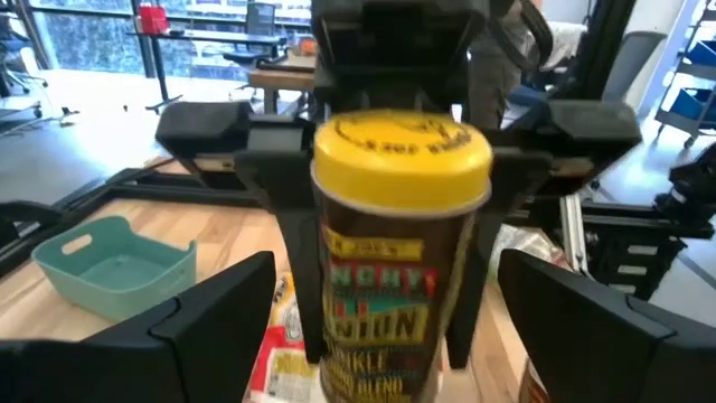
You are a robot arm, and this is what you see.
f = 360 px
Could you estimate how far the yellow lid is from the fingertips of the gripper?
4.0 centimeters in a straight line.
